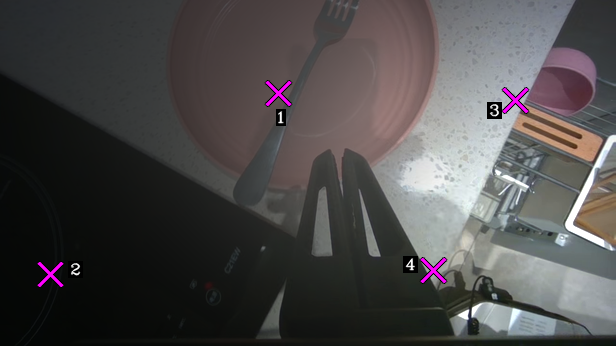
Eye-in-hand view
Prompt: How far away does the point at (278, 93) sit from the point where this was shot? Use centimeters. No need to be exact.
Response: approx. 24 centimeters

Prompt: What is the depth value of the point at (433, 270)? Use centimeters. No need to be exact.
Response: approx. 22 centimeters

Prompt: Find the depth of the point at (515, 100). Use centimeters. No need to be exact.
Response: approx. 22 centimeters

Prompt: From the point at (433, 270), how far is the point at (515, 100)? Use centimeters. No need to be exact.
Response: approx. 14 centimeters

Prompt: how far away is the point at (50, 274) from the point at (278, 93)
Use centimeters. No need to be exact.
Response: approx. 23 centimeters

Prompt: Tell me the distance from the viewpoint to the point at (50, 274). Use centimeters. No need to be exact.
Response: approx. 24 centimeters

